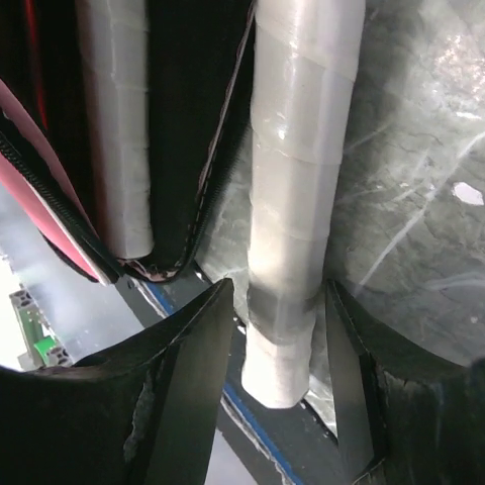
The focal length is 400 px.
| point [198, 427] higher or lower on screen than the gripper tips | lower |
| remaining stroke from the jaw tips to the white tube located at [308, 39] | 1.3 cm |
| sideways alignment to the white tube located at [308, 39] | right: 0.9 cm |
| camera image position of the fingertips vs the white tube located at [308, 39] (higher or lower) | lower |
